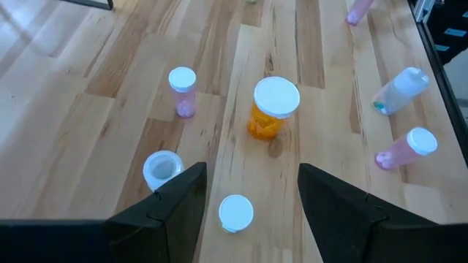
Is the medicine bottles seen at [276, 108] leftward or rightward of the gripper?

right

